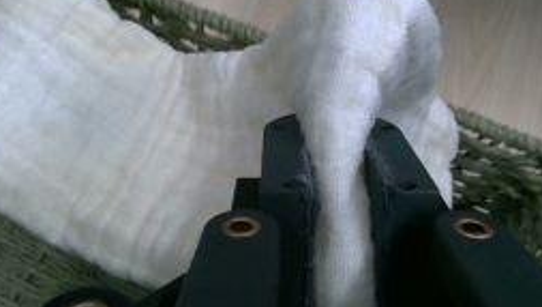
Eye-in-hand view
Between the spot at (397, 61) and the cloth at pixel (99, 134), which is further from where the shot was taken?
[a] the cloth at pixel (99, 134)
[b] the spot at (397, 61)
[a] the cloth at pixel (99, 134)
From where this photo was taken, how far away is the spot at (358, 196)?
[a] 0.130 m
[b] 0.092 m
[b] 0.092 m
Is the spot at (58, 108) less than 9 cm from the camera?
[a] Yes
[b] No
[b] No
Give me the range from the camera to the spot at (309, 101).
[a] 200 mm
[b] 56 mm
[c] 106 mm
[c] 106 mm
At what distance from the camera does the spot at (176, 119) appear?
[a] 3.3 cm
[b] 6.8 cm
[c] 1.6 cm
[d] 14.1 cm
[d] 14.1 cm
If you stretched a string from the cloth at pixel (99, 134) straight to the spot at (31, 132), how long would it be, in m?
0.018 m.
